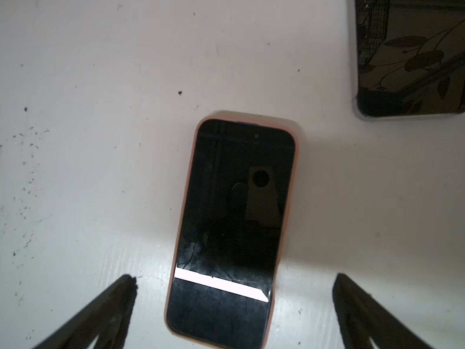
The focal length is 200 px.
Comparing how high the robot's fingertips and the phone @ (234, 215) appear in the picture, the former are lower.
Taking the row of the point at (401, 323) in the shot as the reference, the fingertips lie above it.
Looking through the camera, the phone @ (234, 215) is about 14.0 cm away.
